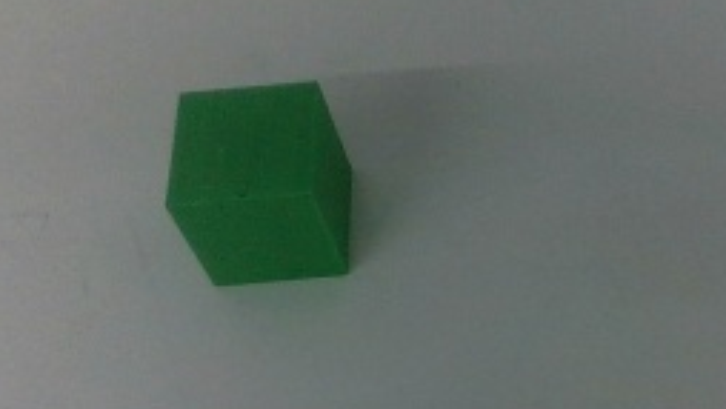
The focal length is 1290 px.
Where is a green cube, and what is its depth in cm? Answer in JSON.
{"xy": [261, 173], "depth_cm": 43.4}
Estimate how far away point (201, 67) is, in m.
0.539
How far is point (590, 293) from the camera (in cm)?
46.1
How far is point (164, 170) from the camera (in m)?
0.511
